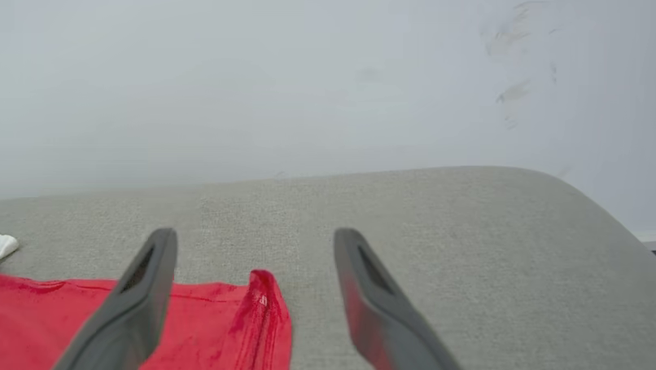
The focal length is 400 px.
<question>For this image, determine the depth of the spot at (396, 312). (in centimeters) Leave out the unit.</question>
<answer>8.1</answer>
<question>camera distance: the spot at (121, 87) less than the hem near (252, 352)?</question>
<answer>nope</answer>
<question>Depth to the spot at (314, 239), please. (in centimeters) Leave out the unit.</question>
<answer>36.8</answer>
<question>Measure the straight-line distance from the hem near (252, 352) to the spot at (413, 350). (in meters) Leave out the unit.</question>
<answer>0.206</answer>
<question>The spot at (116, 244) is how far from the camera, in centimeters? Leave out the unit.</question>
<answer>35.7</answer>
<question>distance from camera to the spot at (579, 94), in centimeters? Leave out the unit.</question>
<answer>65.3</answer>
